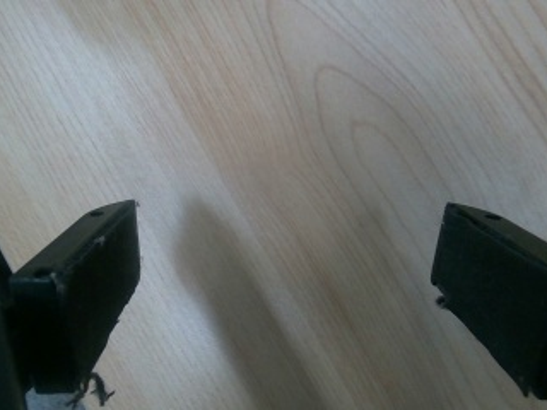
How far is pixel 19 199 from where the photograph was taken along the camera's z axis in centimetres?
12.3

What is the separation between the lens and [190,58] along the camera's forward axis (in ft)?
0.408

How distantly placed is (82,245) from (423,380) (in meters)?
0.109

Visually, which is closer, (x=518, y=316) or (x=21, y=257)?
(x=518, y=316)

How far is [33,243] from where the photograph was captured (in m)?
0.123

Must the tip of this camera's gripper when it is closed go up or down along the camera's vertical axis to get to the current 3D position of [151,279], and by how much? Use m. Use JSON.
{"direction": "down", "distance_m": 0.018}

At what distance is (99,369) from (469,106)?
0.488 ft

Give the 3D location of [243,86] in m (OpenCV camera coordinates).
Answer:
(-0.010, -0.040, 0.124)

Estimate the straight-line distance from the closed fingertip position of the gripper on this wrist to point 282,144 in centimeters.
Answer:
2.8

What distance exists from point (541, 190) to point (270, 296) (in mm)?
91

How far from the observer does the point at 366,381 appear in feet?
0.393

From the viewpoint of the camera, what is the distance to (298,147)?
0.403 ft

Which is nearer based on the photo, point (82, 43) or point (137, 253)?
point (137, 253)

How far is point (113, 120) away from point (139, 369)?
0.085m

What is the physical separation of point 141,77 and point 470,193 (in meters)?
0.115

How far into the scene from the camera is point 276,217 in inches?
4.81

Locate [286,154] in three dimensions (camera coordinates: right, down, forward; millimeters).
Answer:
(4, -17, 123)

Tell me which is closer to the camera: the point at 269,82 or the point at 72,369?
the point at 72,369

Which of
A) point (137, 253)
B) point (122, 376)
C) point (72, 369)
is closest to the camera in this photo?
point (72, 369)

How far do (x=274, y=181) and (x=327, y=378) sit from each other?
6.5cm

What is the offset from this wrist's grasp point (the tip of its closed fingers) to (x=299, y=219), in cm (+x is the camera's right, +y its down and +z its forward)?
(0.7, -0.2, 0.9)

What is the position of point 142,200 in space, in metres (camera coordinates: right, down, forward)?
(-0.044, -0.001, 0.123)

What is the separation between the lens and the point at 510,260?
0.073m

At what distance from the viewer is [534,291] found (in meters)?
0.068

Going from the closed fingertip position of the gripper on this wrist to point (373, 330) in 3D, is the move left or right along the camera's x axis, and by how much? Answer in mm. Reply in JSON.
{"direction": "right", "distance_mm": 30}

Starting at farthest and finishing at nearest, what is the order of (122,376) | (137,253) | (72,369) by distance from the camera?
(122,376), (137,253), (72,369)

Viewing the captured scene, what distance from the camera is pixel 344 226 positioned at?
0.122m
